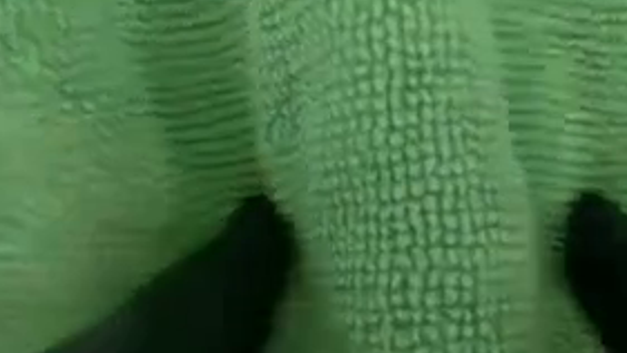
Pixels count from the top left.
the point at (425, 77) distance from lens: 3.3 in.
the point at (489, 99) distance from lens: 3.4 in.
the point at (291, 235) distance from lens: 3.7 in.
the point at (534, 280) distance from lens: 3.5 in.
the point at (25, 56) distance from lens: 3.9 in.
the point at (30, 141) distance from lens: 3.9 in.
